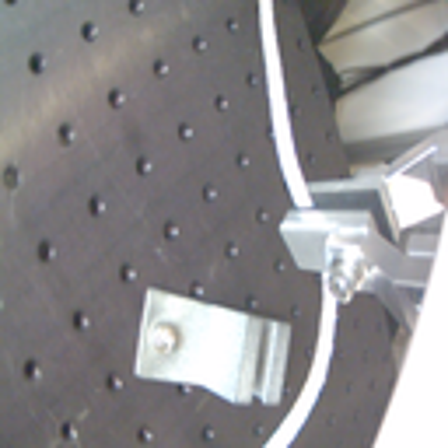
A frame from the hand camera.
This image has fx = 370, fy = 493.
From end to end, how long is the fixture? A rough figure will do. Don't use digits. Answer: seven centimetres
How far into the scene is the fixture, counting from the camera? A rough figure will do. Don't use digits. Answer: sixteen centimetres
